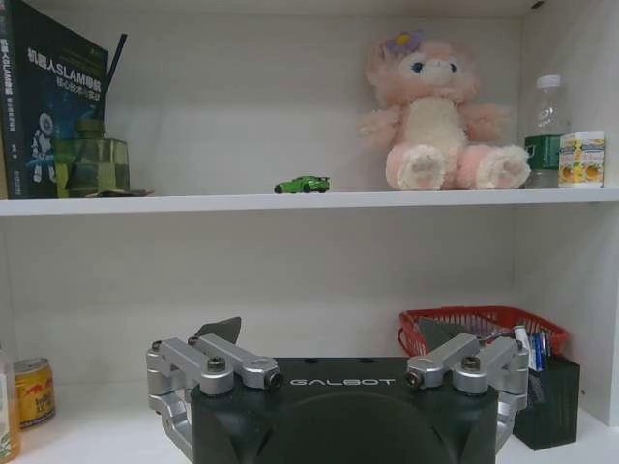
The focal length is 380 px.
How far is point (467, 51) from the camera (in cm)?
65.0
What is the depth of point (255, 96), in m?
0.69
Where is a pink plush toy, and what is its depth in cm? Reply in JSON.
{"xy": [427, 82], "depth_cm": 59.5}
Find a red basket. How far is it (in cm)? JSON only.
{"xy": [482, 319], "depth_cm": 76.4}
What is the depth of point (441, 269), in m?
0.76
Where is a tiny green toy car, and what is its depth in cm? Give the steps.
Location: (306, 184)
Endpoints: (275, 185), (329, 184)
Size in the image = sqrt((329 - 275)^2 + (185 - 184)^2) = 54 px
Actual size: about 7.7 cm
Depth = focal length * actual size / size in the image = 380 * 7.7 / 54 = 54.2 cm
